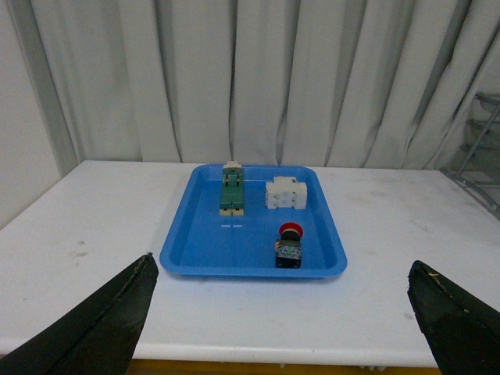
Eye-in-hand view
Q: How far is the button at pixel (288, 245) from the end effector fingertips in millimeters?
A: 357
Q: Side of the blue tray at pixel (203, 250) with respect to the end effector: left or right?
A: left
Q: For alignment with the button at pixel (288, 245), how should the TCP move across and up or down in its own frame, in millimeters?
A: 48 right, 224 down
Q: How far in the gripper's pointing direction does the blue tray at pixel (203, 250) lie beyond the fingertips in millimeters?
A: 304
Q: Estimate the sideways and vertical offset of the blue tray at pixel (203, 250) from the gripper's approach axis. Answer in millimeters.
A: 81 left, 258 down
